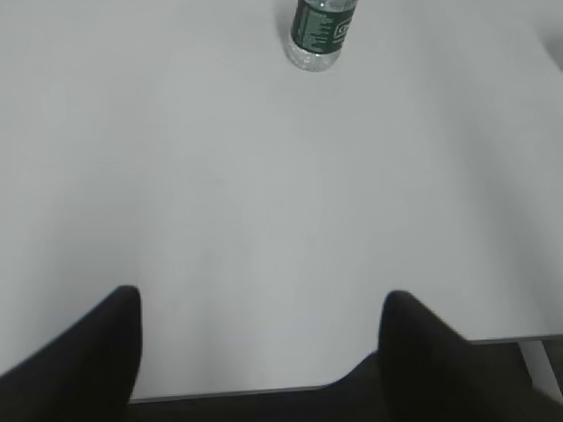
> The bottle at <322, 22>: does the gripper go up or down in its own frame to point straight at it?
up
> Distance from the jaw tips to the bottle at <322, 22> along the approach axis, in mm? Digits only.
388
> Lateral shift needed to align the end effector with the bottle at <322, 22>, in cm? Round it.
6 right
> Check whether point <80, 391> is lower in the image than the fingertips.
yes
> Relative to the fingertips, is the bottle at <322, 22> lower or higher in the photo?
higher
